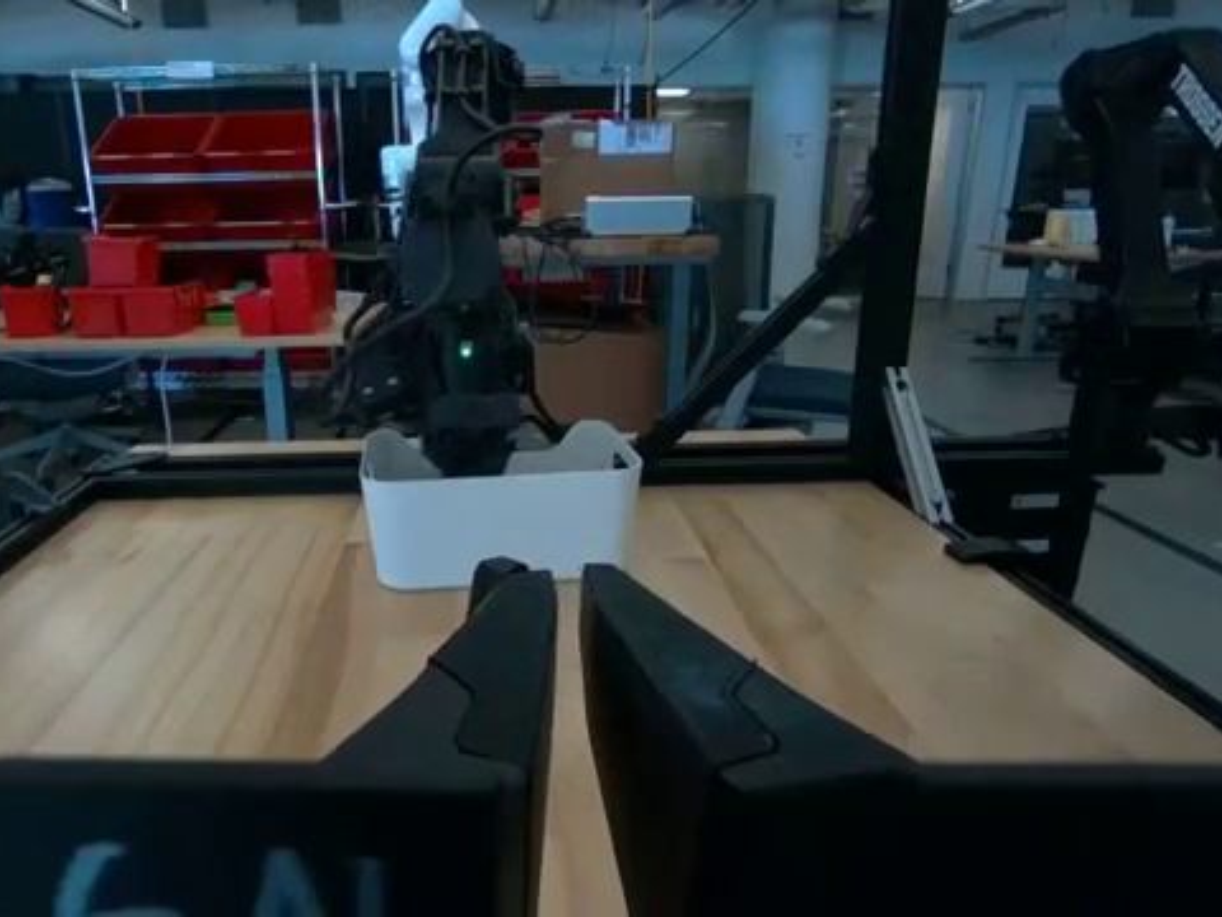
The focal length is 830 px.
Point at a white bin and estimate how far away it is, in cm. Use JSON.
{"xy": [546, 513], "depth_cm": 55.8}
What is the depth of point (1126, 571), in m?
2.570
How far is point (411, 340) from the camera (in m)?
0.544
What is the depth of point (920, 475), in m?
0.707
